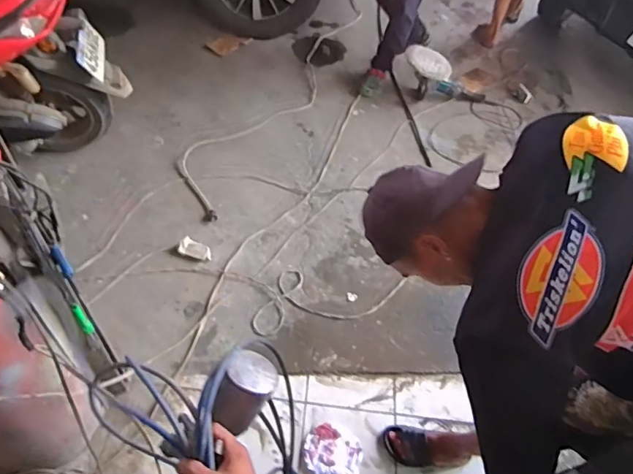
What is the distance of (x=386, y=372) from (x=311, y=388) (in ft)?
0.941

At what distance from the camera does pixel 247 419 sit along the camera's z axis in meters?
0.680

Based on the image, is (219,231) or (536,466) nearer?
(536,466)

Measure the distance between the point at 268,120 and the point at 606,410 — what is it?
2092 mm

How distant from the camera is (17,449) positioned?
1.219 metres

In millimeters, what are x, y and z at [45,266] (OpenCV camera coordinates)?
(-537, 59, 949)

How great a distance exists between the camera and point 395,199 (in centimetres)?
81.6

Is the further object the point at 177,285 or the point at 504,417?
the point at 177,285

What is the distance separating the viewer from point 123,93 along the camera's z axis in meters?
2.037

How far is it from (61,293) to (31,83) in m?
1.141

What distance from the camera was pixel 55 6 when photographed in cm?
163.5

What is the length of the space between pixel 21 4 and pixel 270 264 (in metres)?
1.235

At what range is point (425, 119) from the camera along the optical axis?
2.765 metres

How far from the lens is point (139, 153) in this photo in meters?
2.373

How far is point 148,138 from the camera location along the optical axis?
2424 millimetres

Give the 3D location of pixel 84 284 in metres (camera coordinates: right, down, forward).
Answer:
(-0.890, 0.182, 1.837)

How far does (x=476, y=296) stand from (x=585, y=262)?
0.560 ft

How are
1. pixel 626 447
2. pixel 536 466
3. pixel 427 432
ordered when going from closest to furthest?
pixel 536 466
pixel 626 447
pixel 427 432

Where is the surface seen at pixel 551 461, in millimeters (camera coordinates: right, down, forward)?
(368, 353, 763)

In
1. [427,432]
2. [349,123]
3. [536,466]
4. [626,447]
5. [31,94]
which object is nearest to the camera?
[536,466]

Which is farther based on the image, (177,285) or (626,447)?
(177,285)

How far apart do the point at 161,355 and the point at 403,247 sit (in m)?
1.126

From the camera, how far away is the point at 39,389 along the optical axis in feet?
3.668
